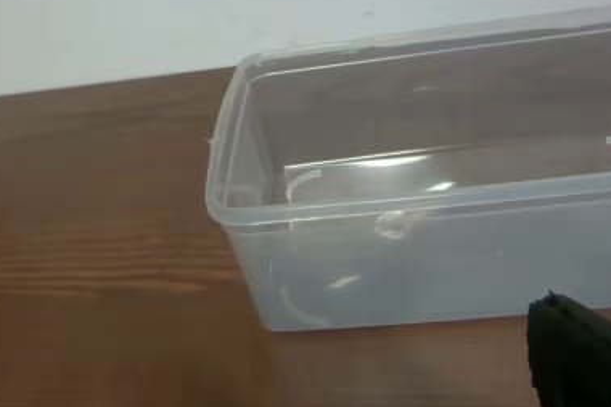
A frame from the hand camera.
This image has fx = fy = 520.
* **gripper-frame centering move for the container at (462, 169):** right by 5.5 in, then down by 4.8 in
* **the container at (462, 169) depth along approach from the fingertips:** 10.6 in
